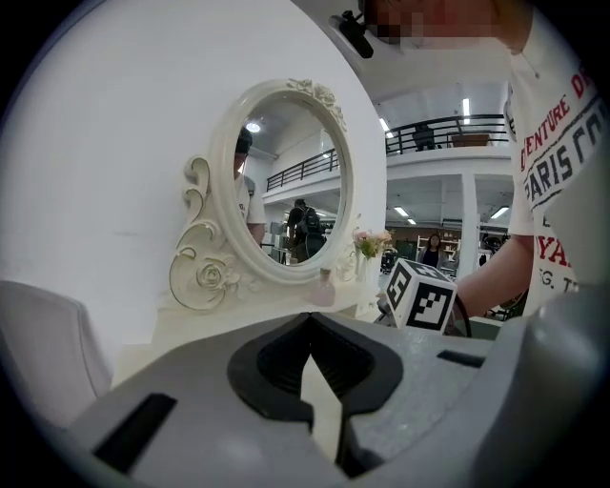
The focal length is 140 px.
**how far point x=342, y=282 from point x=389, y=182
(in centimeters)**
322.1

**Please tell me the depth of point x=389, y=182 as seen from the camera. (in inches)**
112.7

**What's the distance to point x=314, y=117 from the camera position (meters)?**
0.449

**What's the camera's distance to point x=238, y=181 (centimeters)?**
30.4

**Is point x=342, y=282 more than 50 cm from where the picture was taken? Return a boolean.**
True

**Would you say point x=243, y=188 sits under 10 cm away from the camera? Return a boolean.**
False

